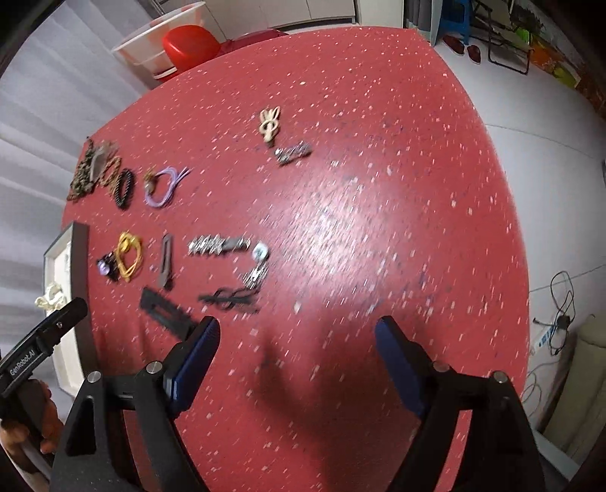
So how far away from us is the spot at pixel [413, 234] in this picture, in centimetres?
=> 16.6
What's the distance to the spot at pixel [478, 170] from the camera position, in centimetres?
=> 15.8
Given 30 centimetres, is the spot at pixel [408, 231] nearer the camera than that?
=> yes
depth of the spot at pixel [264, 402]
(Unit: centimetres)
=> 17.1
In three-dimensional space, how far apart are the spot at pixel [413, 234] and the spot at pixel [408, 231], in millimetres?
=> 5
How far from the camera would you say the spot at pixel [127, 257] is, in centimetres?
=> 23.0
